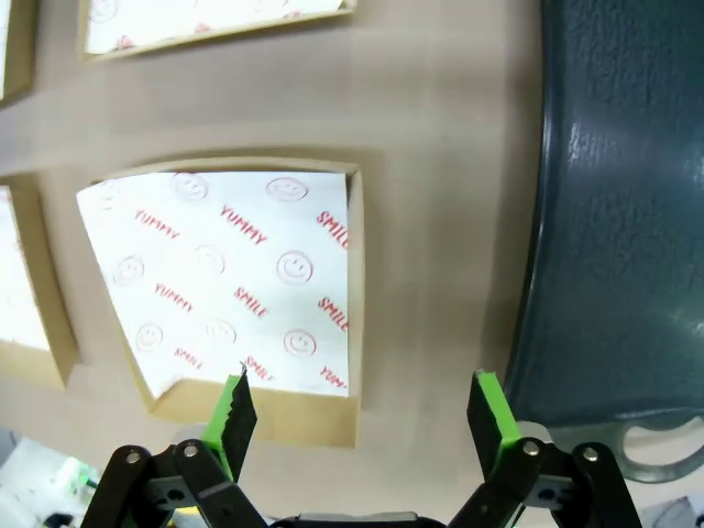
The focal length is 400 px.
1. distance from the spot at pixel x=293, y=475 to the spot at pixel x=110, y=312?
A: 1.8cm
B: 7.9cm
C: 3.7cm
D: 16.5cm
D
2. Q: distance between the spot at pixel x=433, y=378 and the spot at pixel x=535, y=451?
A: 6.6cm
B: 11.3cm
B
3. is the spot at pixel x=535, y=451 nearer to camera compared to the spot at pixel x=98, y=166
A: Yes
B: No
A
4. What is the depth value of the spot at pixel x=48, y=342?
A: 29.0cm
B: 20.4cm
B
